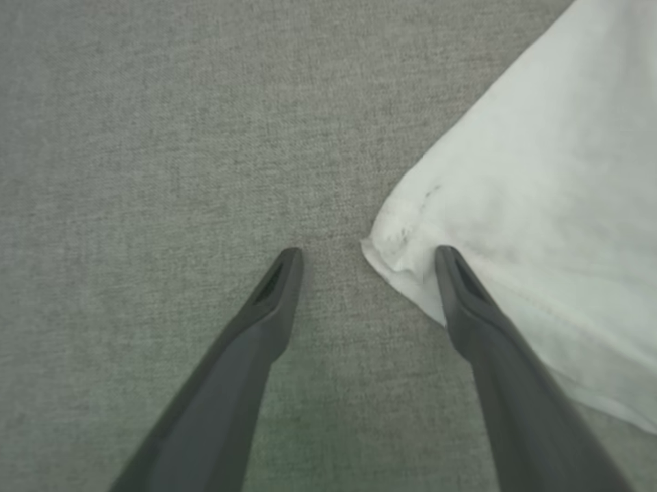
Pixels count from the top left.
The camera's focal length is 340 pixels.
The spot at 324,438 is at a depth of 3.6 in.
The spot at 433,134 is at a depth of 3.9 in.
The spot at 76,398 is at a depth of 4.0 in.
The spot at 298,96 is at a depth of 4.2 in.
